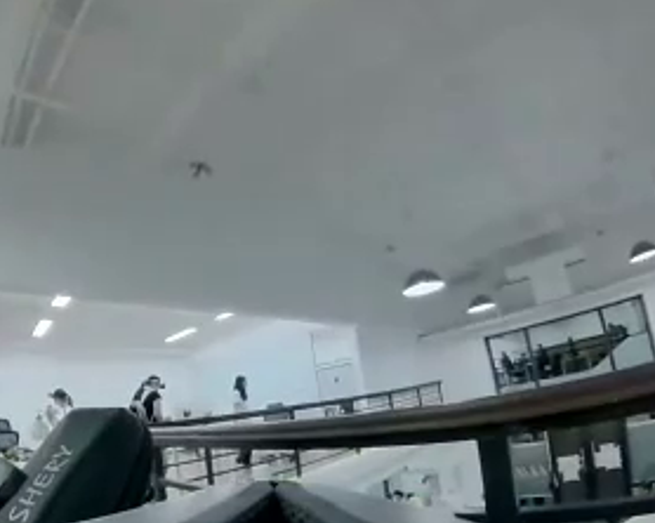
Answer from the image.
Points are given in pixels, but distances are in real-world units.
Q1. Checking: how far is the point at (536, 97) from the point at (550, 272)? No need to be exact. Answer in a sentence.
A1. The 3D distance between the point at (536, 97) and the point at (550, 272) comes to 3.3 metres.

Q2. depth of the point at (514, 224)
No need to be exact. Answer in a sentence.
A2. The range from the camera to the point at (514, 224) is 5.3 metres.

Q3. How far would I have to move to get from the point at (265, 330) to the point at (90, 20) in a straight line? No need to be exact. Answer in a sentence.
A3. Measured point to point, the point at (265, 330) and the point at (90, 20) are 5.6 metres apart.

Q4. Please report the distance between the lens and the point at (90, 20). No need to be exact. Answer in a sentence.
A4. The point at (90, 20) has a depth from the camera of 1.9 metres.

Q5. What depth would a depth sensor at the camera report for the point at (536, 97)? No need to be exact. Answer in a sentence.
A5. In this image, the depth of the point at (536, 97) is roughly 3.3 metres.

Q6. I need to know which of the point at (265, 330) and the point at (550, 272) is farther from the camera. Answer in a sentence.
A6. Given the point at (265, 330) and the point at (550, 272), the farther one from the lens is the point at (265, 330).

